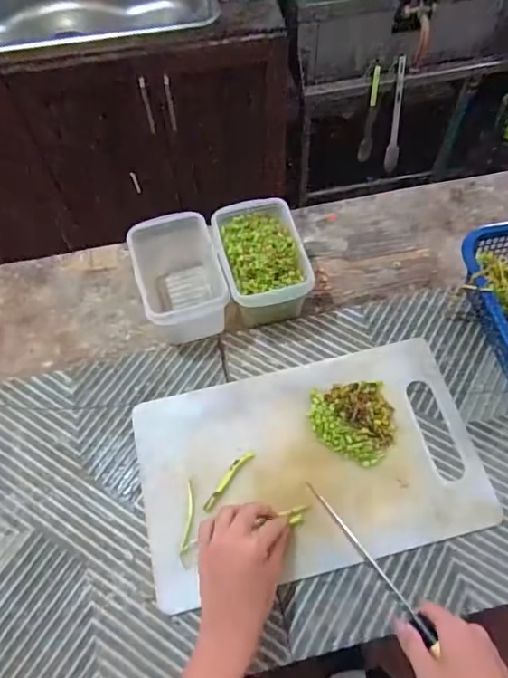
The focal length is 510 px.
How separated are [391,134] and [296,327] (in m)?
0.92

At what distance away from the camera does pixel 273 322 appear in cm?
70.7

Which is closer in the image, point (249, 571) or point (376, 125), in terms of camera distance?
point (249, 571)

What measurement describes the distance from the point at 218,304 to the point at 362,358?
20.0 centimetres

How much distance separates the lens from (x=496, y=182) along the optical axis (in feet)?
2.71

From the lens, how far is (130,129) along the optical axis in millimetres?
1358

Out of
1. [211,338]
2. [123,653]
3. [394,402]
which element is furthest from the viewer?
[211,338]

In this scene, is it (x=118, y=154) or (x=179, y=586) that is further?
(x=118, y=154)

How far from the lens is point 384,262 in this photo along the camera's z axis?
75.9 centimetres

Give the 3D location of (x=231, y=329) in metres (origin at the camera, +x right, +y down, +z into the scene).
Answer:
(-0.030, -0.013, 0.708)

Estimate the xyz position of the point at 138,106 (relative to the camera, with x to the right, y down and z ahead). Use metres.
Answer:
(-0.289, -0.582, 1.312)

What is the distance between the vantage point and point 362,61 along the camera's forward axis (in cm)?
131.0

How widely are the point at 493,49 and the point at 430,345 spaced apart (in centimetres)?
108.4

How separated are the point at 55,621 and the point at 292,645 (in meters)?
0.26

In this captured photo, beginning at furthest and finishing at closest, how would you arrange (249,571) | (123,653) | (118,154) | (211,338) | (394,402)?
(118,154) → (211,338) → (394,402) → (123,653) → (249,571)

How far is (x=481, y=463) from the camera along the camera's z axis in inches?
23.28

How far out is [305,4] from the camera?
1210 millimetres

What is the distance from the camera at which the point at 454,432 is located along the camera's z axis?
0.61m

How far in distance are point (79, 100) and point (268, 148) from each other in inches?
19.56

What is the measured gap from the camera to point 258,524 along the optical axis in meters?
0.52

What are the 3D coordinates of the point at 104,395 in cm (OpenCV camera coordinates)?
(-19.5, 7.4, 66.7)

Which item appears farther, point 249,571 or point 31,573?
point 31,573

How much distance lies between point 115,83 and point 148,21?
380 mm
